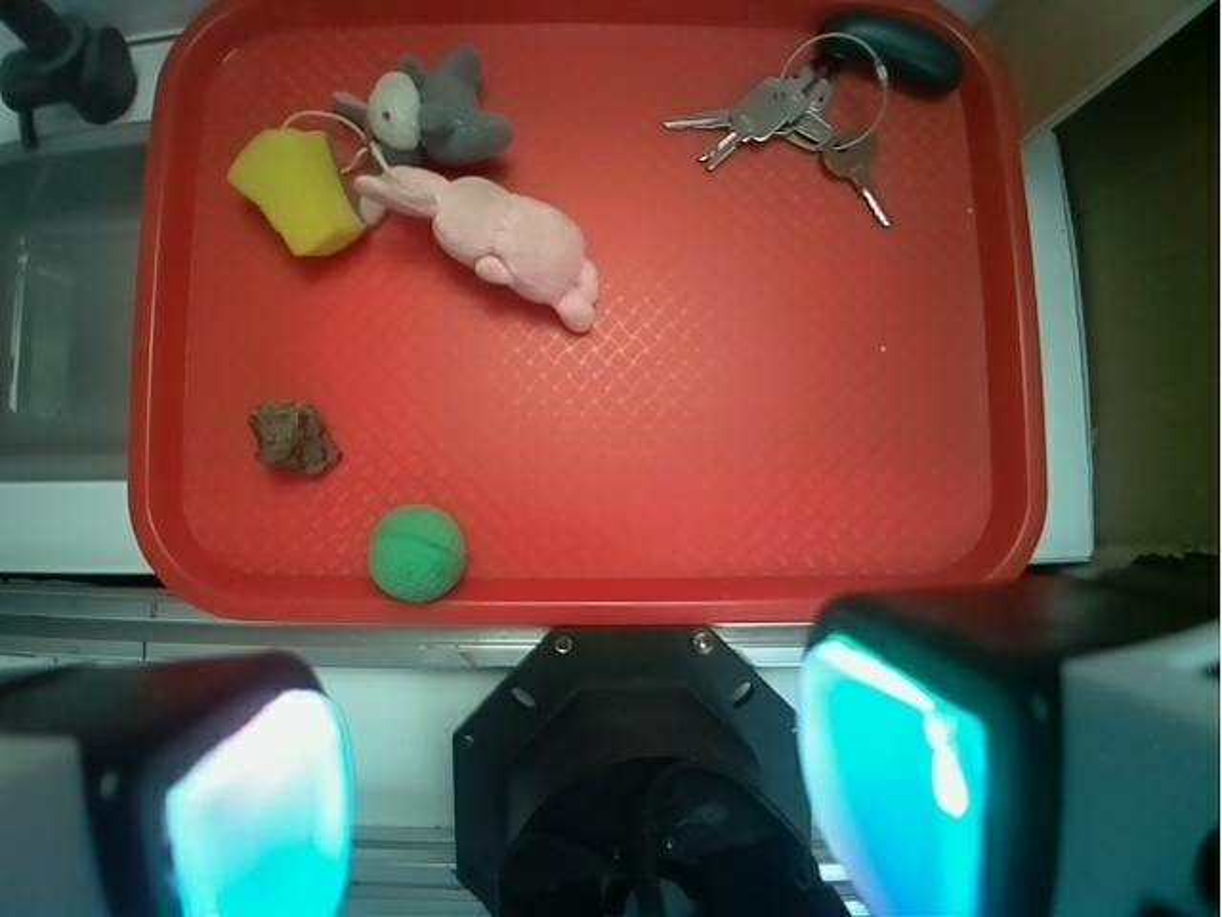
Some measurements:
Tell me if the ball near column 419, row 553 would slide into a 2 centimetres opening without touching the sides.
No
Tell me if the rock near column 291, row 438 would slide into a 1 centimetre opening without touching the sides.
No
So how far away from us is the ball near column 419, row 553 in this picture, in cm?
24.5 centimetres
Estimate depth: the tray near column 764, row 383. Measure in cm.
27.9 centimetres
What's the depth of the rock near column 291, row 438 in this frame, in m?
0.245 metres
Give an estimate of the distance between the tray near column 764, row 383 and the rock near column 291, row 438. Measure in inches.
7.9 inches
